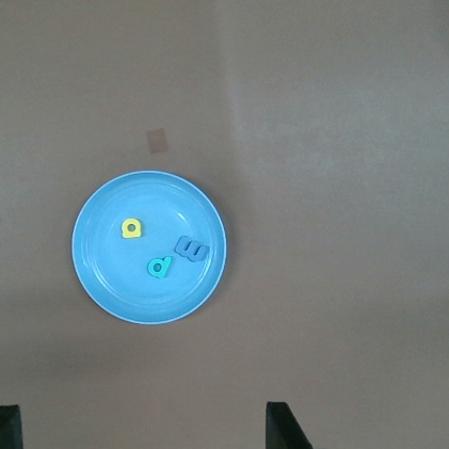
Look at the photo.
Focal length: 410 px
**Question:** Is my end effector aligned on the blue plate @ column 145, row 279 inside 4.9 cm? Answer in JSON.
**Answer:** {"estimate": true}

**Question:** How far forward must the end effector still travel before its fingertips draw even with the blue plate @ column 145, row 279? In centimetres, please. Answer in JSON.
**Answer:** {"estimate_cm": 39.0}

